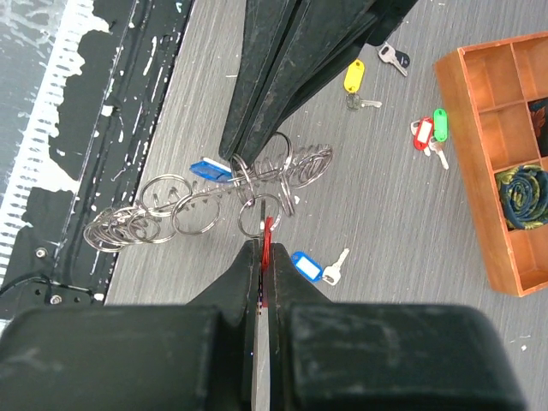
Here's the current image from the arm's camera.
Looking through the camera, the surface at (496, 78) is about 49.1cm away.
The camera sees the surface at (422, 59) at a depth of 48.6cm.
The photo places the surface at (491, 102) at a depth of 50.3cm.
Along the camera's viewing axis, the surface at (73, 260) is 37.9cm out.
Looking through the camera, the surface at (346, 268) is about 45.0cm away.
